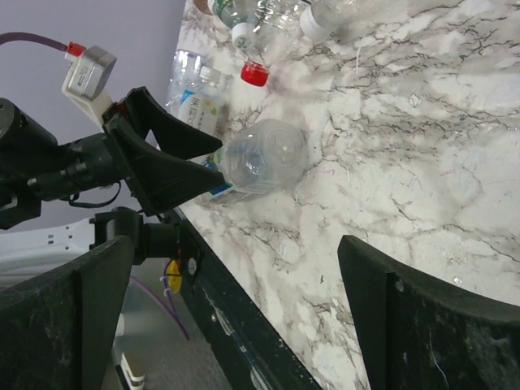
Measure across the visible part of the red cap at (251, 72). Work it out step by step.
Actual size ≈ 3.1 cm
Edges: (242, 69), (267, 78)
Apparent size = √((267 − 242)² + (78 − 69)²) = 27 px
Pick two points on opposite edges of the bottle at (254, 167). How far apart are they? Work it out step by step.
Actual size ≈ 7.3 cm
Edges: (240, 132), (264, 193)
Apparent size = √((264 − 240)² + (193 − 132)²) = 66 px
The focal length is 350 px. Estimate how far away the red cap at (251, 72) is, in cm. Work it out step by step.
Depth = focal length × actual size ÷ apparent size = 350 × 3.1 ÷ 27 = 40.2 cm
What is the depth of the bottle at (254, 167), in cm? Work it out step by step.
Depth = focal length × actual size ÷ apparent size = 350 × 7.3 ÷ 66 = 38.7 cm
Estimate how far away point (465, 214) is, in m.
0.241
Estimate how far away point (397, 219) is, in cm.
28.4
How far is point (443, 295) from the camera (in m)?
0.082
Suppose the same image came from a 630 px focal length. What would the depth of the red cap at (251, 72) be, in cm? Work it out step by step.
Depth = focal length × actual size ÷ apparent size = 630 × 3.1 ÷ 27 = 72.3 cm
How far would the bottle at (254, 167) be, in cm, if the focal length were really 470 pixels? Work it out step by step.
Depth = focal length × actual size ÷ apparent size = 470 × 7.3 ÷ 66 = 52.0 cm
